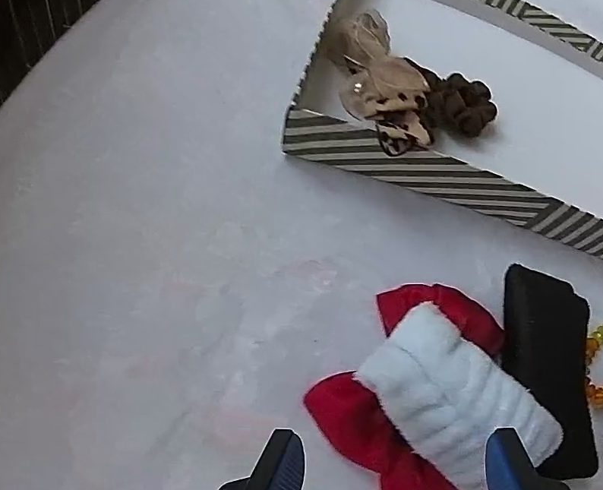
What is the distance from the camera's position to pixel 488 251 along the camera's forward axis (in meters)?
0.246

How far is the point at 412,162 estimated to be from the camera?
232 millimetres

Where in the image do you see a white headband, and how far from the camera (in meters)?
(457, 396), 0.155 meters

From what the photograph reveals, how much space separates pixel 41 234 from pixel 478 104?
264mm

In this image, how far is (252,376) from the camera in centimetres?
19.7

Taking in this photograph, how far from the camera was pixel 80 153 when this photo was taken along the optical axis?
239mm

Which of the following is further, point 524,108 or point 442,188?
point 524,108

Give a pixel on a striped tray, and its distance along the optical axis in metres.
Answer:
(457,187), 0.239 metres

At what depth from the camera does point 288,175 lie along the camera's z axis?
249 mm

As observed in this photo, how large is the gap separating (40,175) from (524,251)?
27.9cm

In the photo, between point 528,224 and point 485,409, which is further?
point 528,224

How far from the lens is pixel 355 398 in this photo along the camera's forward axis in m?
0.186

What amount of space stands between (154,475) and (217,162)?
15.7 cm

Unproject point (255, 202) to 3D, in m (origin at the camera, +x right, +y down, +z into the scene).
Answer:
(-0.024, -0.022, 0.238)

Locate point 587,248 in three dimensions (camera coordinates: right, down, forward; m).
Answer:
(0.176, -0.003, 0.252)

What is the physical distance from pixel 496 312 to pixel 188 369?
15.7cm

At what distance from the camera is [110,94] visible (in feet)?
0.854

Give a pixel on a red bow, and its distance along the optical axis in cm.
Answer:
(389,456), 17.7 cm

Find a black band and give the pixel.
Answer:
[548, 373]

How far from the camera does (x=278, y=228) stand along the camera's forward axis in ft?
0.765

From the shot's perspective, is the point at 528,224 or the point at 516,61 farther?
the point at 516,61
